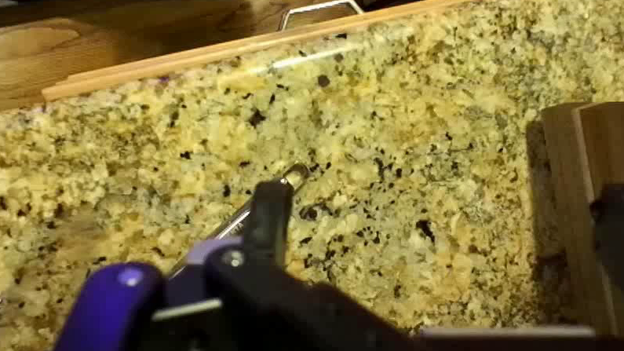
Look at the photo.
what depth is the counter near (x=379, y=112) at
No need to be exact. 44 cm
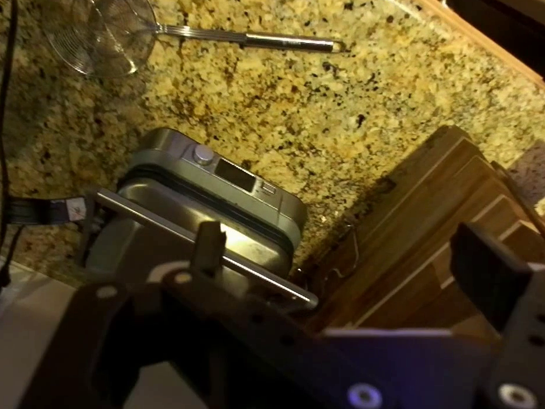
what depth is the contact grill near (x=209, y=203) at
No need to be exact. 63 cm
